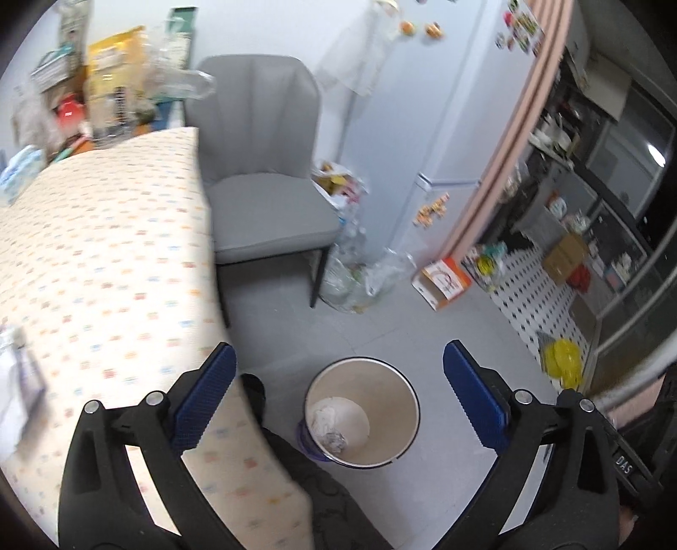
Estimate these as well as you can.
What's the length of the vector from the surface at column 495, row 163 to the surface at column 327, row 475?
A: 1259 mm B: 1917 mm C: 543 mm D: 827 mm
A
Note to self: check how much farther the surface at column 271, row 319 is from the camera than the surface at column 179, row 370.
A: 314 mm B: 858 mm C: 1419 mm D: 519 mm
B
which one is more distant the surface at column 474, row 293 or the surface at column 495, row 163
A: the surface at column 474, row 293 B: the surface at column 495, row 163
A
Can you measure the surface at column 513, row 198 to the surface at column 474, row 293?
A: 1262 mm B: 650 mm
B
